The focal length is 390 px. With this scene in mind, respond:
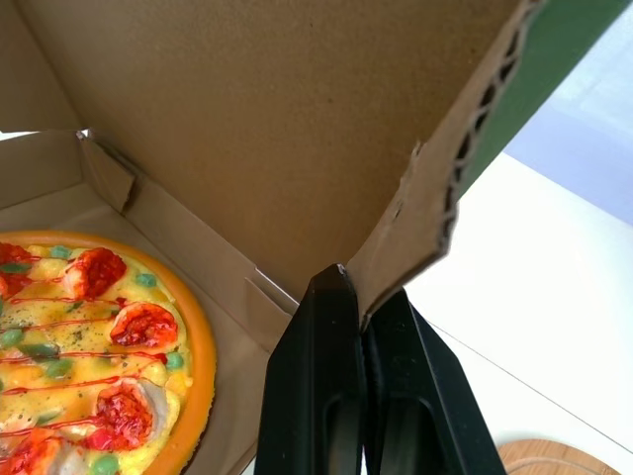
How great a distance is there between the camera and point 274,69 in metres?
0.107

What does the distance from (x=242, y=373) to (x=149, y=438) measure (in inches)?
2.42

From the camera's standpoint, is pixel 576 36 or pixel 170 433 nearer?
pixel 576 36

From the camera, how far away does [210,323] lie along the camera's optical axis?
9.52 inches

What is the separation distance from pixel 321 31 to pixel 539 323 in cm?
34.0

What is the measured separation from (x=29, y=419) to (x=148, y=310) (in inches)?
2.68

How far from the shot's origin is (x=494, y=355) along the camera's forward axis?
29.9 cm

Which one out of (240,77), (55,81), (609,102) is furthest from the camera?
(609,102)

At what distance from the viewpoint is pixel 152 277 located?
0.233 meters

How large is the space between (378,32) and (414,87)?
0.52 inches

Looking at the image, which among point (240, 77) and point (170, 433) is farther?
point (170, 433)

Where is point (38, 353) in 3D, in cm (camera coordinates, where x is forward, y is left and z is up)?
(19.0, 13.5, -5.6)

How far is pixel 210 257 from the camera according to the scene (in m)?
0.235

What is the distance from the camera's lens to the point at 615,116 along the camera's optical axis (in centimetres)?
48.1

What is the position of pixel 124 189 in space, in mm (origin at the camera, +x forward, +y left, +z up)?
(248, 121, 31)

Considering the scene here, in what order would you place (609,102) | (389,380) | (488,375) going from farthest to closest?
(609,102), (488,375), (389,380)

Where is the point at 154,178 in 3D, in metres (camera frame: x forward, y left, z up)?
(0.224, 0.092, 0.035)

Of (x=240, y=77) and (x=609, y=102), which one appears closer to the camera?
(x=240, y=77)

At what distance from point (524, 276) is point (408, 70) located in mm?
358

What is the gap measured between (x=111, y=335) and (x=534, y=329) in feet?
1.057

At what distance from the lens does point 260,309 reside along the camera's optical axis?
221mm

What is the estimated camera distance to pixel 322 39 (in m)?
0.089

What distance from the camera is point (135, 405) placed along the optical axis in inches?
7.10
